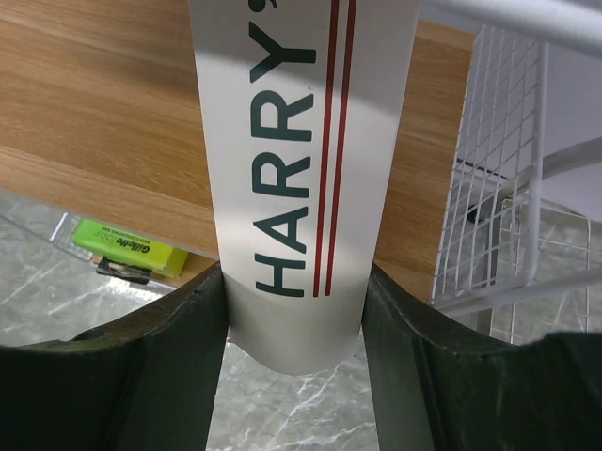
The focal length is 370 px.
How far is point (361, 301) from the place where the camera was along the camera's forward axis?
128mm

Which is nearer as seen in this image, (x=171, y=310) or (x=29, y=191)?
(x=171, y=310)

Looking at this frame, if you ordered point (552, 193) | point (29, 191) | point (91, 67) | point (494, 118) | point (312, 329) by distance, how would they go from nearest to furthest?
1. point (312, 329)
2. point (29, 191)
3. point (91, 67)
4. point (494, 118)
5. point (552, 193)

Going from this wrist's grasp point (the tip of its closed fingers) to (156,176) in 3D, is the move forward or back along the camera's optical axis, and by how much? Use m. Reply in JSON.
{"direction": "forward", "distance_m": 0.041}

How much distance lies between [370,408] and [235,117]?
38.3 cm

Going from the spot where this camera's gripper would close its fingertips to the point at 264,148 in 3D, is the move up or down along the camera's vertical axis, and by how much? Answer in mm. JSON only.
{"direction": "up", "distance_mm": 38}

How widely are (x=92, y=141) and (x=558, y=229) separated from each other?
0.529 metres

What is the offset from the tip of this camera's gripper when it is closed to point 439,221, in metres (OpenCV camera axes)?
(0.074, -0.020, 0.043)

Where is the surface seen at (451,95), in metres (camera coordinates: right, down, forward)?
(0.086, -0.077, 0.220)

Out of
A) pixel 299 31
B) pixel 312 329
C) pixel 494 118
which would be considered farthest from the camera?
pixel 494 118

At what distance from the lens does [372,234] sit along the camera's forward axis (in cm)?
11.2

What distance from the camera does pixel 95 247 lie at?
1.176 feet

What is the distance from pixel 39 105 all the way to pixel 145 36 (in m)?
0.072

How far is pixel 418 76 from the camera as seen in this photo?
0.732 ft

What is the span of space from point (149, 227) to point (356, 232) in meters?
0.116

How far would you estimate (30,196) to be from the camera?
0.183m

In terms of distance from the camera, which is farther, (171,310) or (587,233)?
(587,233)

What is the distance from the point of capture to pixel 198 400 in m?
0.103

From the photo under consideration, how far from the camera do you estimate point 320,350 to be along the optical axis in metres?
0.135

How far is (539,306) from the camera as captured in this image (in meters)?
0.444

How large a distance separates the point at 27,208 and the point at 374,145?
484 mm

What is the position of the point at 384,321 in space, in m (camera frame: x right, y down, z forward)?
(0.020, 0.026, 0.099)

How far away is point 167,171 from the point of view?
191mm

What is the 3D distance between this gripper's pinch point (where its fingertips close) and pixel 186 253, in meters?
0.286

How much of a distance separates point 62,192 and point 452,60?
0.235 m

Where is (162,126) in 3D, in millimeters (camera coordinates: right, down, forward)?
(-79, -53, 200)

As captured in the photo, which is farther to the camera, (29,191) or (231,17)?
(29,191)
